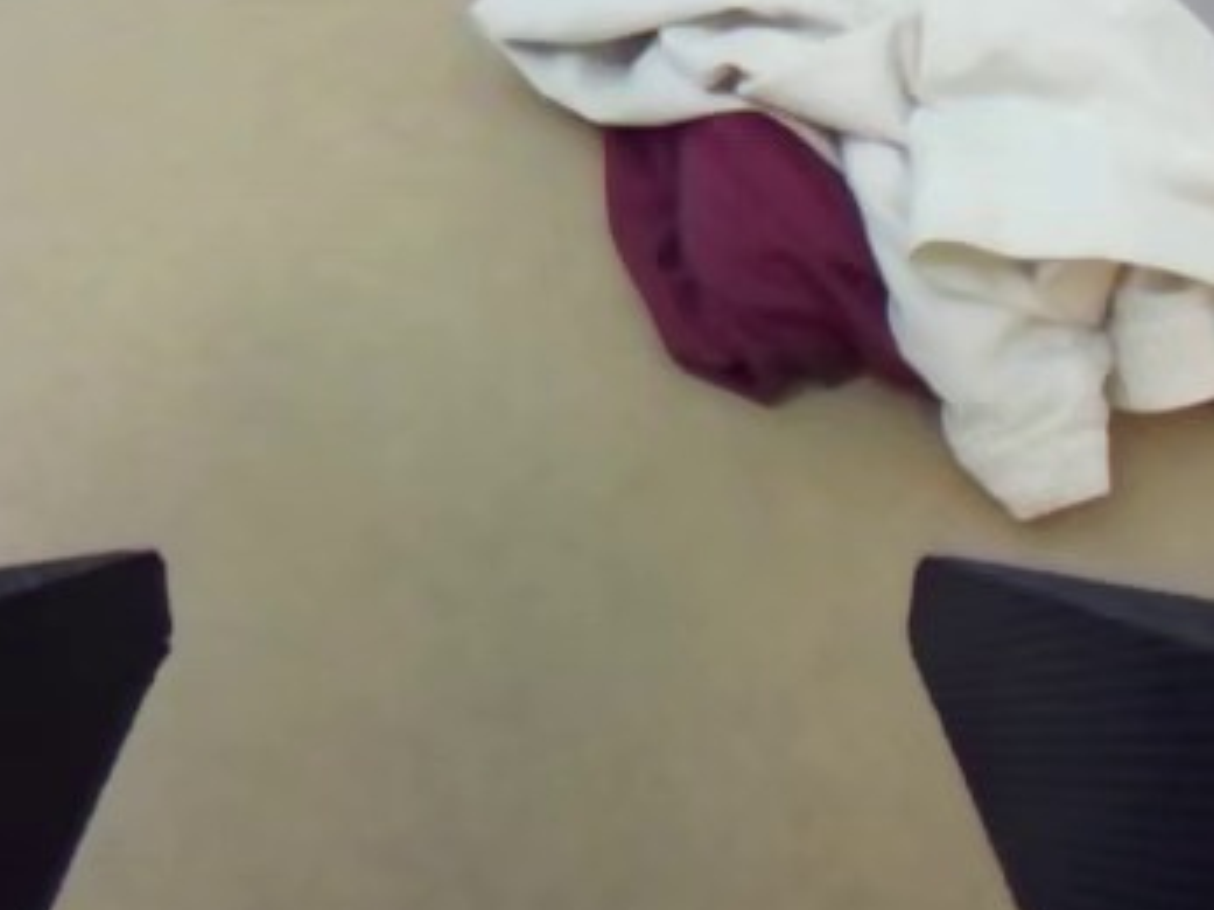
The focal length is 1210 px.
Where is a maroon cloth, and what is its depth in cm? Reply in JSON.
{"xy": [725, 197], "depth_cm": 31.0}
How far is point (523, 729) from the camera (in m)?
0.229
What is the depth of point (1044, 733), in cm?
8.1
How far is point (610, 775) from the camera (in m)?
0.222
